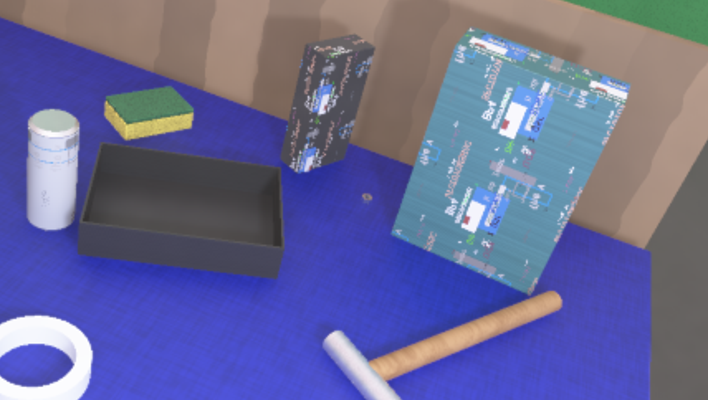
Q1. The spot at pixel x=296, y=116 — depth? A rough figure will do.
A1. 44 in

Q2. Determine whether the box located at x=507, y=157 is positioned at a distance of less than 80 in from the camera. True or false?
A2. true

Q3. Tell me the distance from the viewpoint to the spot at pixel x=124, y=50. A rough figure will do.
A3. 54 in

